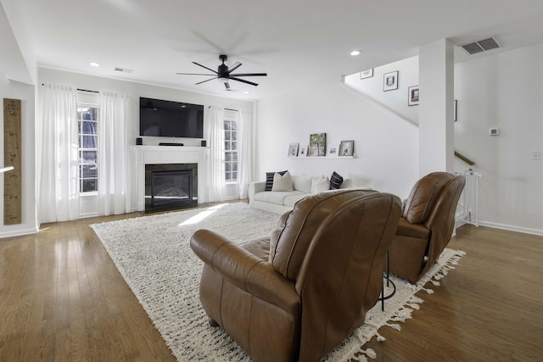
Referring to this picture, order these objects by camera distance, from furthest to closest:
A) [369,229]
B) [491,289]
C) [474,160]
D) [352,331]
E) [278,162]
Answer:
[278,162], [474,160], [491,289], [352,331], [369,229]

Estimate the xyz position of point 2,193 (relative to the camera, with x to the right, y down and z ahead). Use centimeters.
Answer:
(-367, 17, 371)

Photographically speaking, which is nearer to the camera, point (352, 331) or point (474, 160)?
point (352, 331)

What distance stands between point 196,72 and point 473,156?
15.7 ft

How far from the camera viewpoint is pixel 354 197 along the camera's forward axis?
1197 mm

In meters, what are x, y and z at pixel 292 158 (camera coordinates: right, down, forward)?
(0.48, -0.53, 6.31)

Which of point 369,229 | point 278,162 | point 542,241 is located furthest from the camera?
point 278,162

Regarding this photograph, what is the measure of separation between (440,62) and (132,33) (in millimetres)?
3880

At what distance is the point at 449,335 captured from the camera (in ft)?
5.52

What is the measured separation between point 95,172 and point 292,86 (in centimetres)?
425

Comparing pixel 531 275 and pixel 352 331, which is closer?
pixel 352 331

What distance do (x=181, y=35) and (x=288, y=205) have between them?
10.0ft

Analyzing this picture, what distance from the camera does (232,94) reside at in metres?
6.54

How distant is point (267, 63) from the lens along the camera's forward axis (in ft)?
14.3

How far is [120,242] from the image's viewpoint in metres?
3.42

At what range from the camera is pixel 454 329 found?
1738 millimetres

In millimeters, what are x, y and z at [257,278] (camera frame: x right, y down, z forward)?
(-62, 435, 1210)

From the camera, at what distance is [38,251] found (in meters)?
3.16

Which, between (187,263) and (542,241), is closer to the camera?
(187,263)

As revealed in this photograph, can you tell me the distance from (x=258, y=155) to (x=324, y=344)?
20.5 feet

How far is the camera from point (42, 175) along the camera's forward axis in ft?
14.6

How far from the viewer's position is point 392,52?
12.7 ft

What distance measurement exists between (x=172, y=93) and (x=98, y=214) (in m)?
2.86
